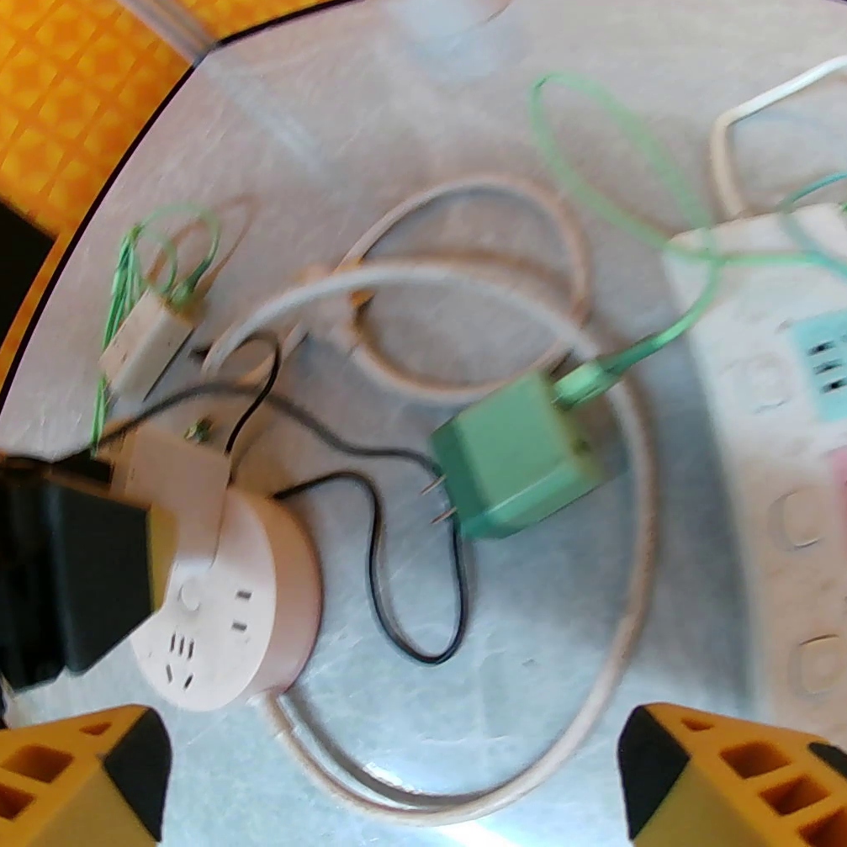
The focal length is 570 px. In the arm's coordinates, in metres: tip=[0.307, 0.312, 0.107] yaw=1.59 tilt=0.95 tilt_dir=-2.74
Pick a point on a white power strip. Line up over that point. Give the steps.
White power strip: at (804, 457)
Going straight down, the gripper lands at: (526, 686)
Gap right in the picture ≈ 0.099 m
Gap up in the picture ≈ 0.054 m
Picture right, in the arm's axes = (cos(yaw), sin(yaw)) = (cos(1.59), sin(1.59)) = (-0.019, 1.000)
Picture up, in the arm's axes = (-sin(yaw), cos(yaw)) = (-1.000, -0.019)
Move = gap right × picture right + gap up × picture up = 0.099 × (-0.019, 1.000) + 0.054 × (-1.000, -0.019) = (-0.056, 0.098) m
Target = tip + move = (0.307, 0.312) + (-0.056, 0.098) = (0.251, 0.410) m
Length of the move = √((-0.056)² + 0.098²) = 0.113 m
Already lined up (within 0.02 m)? 0.113 ≥ 0.02, so no
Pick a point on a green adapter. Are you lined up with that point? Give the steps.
Green adapter: at (518, 465)
Going straight down, the gripper lands at: (526, 686)
Gap right in the picture ≈ 0.009 m
Gap up in the picture ≈ 0.070 m
Picture right, in the arm's axes = (cos(yaw), sin(yaw)) = (cos(1.59), sin(1.59)) = (-0.019, 1.000)
Picture up, in the arm's axes = (-sin(yaw), cos(yaw)) = (-1.000, -0.019)
Move = gap right × picture right + gap up × picture up = 0.009 × (-0.019, 1.000) + 0.070 × (-1.000, -0.019) = (-0.070, 0.008) m
Target = tip + move = (0.307, 0.312) + (-0.070, 0.008) = (0.237, 0.320) m
Length of the move = √((-0.070)² + 0.008²) = 0.070 m
Lined up (within 0.02 m)? 0.070 ≥ 0.02, so no
